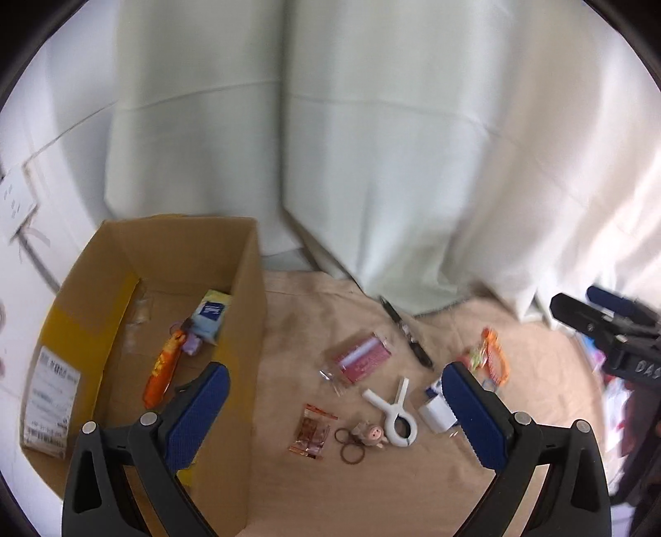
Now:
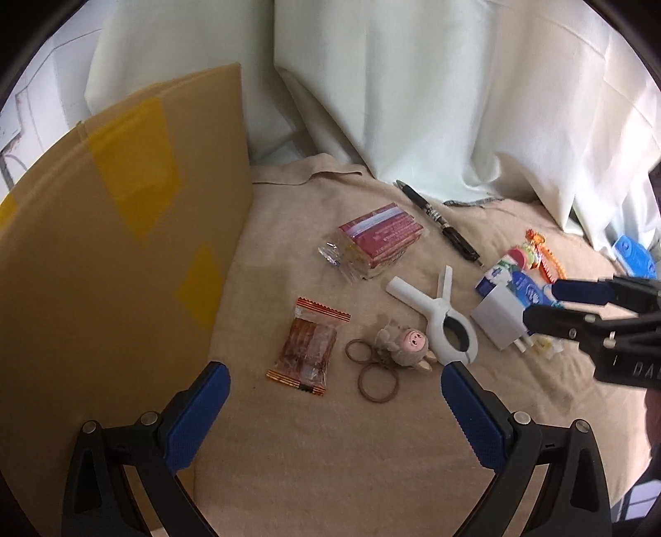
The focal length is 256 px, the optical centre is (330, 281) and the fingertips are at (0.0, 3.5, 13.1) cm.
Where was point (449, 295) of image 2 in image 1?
[402, 400]
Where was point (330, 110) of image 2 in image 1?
[329, 250]
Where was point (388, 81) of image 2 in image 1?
[379, 230]
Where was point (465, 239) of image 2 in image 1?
[425, 350]
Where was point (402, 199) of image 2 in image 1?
[382, 313]
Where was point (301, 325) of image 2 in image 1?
[308, 421]
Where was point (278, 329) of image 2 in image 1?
[294, 421]
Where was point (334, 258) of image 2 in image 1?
[329, 377]
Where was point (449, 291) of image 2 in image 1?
[403, 398]
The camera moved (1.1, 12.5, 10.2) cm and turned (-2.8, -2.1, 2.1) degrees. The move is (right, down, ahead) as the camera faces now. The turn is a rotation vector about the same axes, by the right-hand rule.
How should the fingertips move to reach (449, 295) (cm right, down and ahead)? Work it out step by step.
In image 1: (402, 400)
Lens distortion: too large to triangulate
Estimated depth ≈ 20.3 cm
Right of the camera ≈ 10.2 cm
Down from the camera ≈ 1.2 cm
From the fingertips = (right, down, depth) − fingertips = (10.2, 1.2, 20.3) − (0.0, 3.5, 13.1) = (10.2, -2.3, 7.2) cm
Would closing now pinch that exact spot? no
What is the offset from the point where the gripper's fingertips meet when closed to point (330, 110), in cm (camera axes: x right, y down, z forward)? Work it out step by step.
In image 1: (329, 250)
Lens distortion: too large to triangulate
Estimated depth ≈ 22.3 cm
Right of the camera ≈ 0.0 cm
Down from the camera ≈ -17.9 cm
From the fingertips = (right, down, depth) − fingertips = (0.0, -17.9, 22.3) − (0.0, 3.5, 13.1) = (0.0, -21.4, 9.2) cm
Would closing now pinch that exact spot? no
